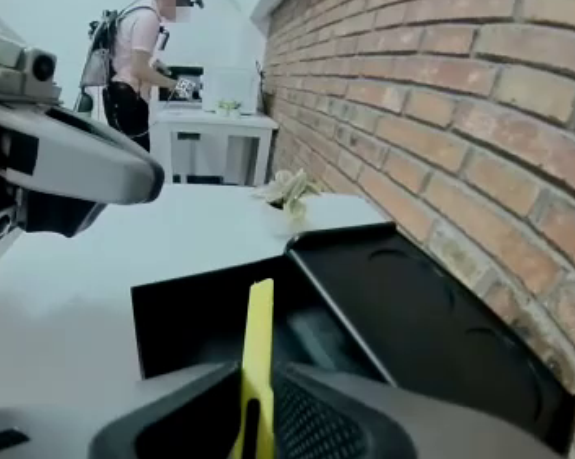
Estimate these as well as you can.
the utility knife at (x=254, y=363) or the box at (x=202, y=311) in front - the utility knife
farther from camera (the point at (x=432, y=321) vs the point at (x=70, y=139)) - the point at (x=432, y=321)
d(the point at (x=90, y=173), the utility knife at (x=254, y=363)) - 5 inches
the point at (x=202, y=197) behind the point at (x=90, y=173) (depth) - 13 inches
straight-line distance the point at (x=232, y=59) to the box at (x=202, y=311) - 79 inches
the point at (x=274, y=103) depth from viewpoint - 51 inches
